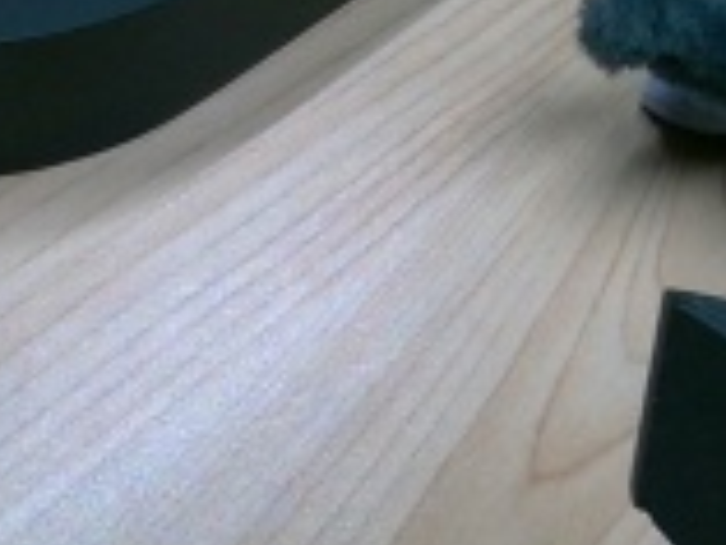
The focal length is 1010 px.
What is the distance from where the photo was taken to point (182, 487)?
0.480 feet

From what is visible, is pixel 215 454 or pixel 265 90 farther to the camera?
pixel 265 90

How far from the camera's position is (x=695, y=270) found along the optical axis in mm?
194

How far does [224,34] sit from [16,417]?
0.088m

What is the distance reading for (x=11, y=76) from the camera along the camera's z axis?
0.165m

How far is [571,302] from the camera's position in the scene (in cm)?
18.4

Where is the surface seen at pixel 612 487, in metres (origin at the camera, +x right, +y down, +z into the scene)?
(0.036, 0.032, 0.160)

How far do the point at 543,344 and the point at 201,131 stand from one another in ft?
0.248

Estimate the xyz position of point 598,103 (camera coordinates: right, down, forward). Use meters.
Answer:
(0.047, -0.035, 0.221)

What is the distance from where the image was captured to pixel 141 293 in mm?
168

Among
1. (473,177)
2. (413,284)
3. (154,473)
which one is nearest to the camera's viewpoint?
(154,473)

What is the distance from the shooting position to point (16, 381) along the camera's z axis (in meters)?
0.152

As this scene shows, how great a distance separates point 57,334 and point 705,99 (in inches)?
4.74

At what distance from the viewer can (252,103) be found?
0.204m

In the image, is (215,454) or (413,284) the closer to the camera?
(215,454)

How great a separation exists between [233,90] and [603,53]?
0.230ft

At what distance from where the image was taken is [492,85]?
8.65 inches

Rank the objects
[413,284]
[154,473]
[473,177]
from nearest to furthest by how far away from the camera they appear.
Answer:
[154,473] < [413,284] < [473,177]

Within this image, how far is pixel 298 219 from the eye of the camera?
18.6cm

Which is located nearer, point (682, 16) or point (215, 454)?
point (215, 454)

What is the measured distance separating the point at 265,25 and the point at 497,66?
51mm

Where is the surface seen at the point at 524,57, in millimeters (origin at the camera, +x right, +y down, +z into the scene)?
(33, -46, 228)
